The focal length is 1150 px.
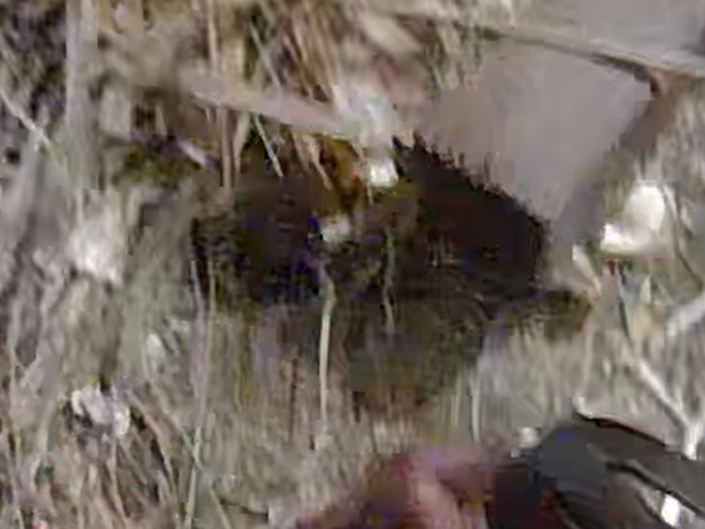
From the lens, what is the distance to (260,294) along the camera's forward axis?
0.847m

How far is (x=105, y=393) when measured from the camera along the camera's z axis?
0.834m

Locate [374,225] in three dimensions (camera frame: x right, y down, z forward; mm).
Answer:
(16, -28, 839)

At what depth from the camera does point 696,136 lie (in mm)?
906

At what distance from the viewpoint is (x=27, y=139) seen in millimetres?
907

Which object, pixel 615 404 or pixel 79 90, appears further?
pixel 79 90

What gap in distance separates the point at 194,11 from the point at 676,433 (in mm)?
471

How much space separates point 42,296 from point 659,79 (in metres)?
0.466

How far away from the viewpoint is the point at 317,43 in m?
0.850

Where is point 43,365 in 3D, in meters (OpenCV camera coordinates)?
(-0.223, 0.074, 0.836)

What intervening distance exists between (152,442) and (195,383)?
2.08 inches

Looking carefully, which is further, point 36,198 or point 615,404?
point 36,198

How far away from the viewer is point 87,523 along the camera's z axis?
78.7 centimetres

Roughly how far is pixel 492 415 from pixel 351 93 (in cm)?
24.9

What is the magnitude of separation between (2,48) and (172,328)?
0.290 metres

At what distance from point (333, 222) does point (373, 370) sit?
11.1cm

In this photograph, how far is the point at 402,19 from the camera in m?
0.851

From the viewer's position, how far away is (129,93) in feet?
2.896

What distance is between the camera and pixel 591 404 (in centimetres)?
81.0

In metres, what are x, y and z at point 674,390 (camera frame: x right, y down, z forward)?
(0.231, 0.090, 0.816)
